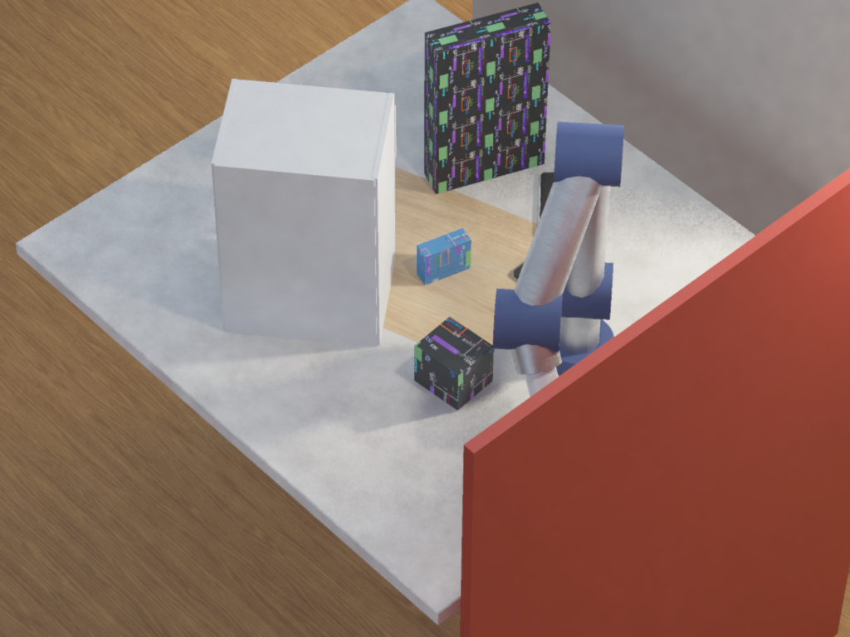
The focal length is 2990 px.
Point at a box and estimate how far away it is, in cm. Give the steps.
Position in the image: (453, 363)
Edge pixels: (421, 340), (485, 385)
Size in the image = sqrt((485 - 421)**2 + (385 - 340)**2) = 78 px
Real size ~ 12.4 cm
Distance = focal length * real size / size in the image = 2990 * 12.4 / 78 = 475.3 cm
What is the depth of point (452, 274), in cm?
469.2
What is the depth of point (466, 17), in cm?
627.3
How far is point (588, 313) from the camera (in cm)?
445.3
